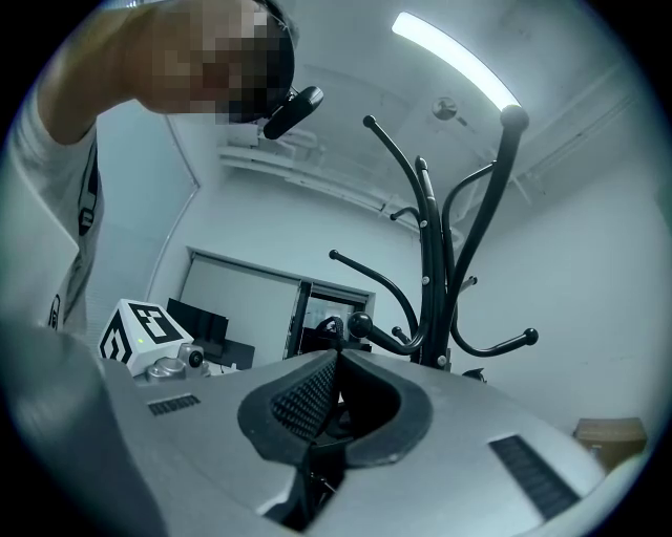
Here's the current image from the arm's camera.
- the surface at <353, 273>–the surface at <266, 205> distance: 1.35 meters.
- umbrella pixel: Umbrella not found.
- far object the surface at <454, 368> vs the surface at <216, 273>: The surface at <454, 368>.
